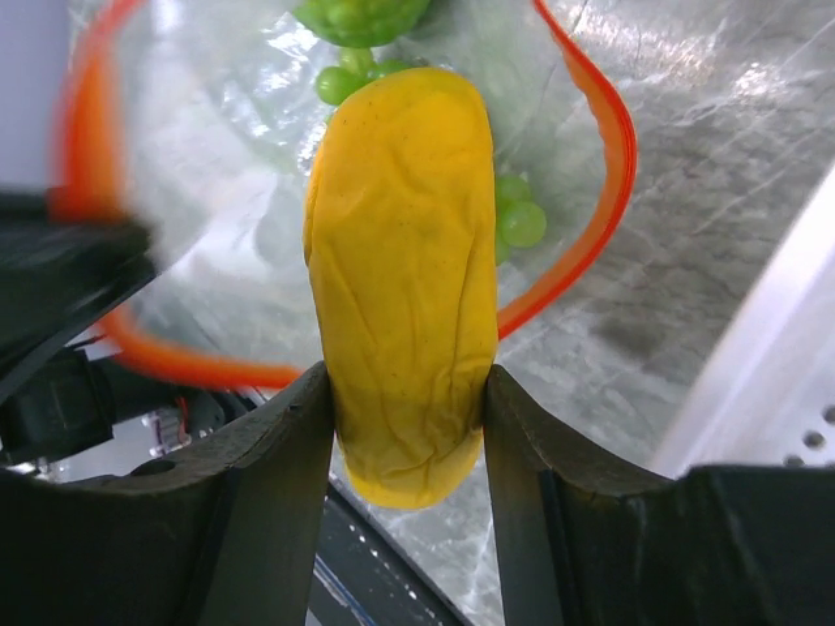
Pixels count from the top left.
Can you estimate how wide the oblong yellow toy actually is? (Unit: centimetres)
4.4 centimeters
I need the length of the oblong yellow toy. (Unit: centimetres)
11.0 centimeters
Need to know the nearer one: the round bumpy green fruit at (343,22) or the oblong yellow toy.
The oblong yellow toy
